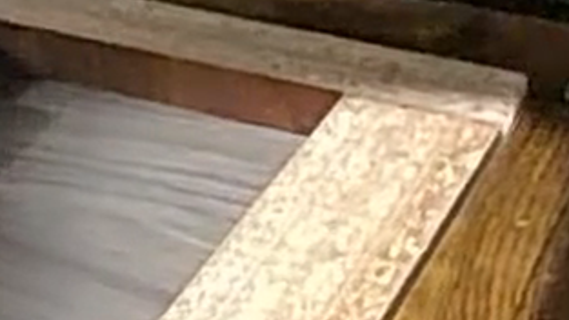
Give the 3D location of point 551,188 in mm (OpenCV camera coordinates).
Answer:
(76, 8, 386)

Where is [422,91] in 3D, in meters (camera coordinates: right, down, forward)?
(0.043, -0.021, 0.420)

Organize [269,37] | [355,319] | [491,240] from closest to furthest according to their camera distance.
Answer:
[355,319], [491,240], [269,37]

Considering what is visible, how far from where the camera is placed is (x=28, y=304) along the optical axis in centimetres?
37.5

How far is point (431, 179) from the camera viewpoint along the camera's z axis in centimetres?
38.1

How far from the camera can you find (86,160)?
429 millimetres

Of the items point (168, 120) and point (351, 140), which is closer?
point (351, 140)

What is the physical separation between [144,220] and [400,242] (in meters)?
0.086

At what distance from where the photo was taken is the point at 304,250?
1.170 feet

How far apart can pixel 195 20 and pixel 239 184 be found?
77 millimetres

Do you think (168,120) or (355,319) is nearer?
(355,319)

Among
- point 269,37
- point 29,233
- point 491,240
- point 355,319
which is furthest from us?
point 269,37

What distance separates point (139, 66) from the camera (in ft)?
1.495

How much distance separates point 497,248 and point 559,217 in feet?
0.074

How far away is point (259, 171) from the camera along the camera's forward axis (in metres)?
0.410

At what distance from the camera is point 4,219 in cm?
41.0

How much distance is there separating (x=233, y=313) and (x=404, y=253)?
5.0cm

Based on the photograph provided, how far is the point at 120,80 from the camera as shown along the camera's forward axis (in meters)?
0.455

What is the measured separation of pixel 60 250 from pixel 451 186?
116 millimetres

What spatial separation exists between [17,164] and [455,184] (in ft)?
0.466

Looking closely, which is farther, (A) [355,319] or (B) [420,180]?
(B) [420,180]

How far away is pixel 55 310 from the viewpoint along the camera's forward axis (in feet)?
1.219

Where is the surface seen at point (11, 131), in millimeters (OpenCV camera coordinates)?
(-89, -9, 440)
